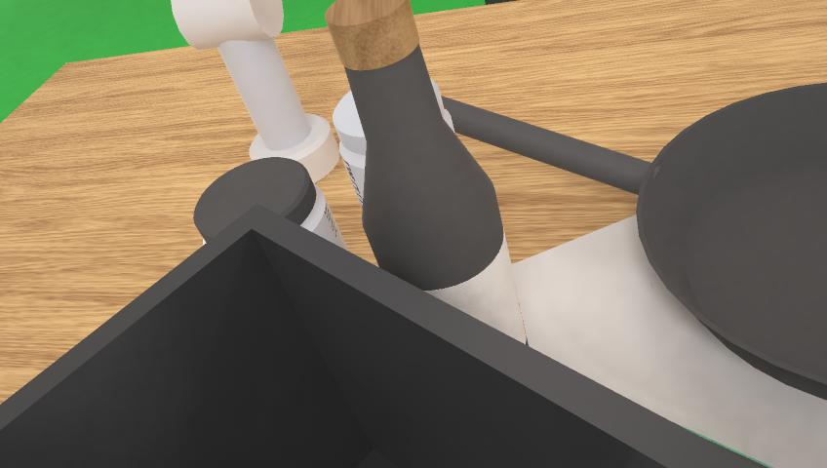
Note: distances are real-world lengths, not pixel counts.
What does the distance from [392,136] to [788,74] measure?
0.412 meters

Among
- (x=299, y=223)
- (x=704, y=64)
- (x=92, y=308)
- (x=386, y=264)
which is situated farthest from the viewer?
(x=704, y=64)

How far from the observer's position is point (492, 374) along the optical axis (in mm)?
187

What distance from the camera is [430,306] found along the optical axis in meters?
0.205

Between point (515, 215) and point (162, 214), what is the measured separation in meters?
0.318

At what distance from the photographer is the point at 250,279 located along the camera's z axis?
0.265 metres

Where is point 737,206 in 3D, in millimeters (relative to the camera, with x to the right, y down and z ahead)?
(208, -18, 428)

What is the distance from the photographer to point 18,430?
0.216m

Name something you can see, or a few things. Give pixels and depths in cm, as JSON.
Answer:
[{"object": "bottle", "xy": [421, 172], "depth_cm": 25.8}]

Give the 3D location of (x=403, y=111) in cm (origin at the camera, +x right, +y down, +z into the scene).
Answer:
(-0.4, -4.5, 24.4)

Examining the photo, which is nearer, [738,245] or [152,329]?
[152,329]

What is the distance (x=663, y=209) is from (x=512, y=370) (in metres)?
0.266

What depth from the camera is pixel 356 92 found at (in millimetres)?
244

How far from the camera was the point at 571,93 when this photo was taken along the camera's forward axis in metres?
0.574

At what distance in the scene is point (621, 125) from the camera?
525mm

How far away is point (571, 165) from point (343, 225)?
18.3 centimetres

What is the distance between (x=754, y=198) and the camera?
16.89 inches

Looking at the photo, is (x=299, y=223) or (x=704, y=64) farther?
(x=704, y=64)
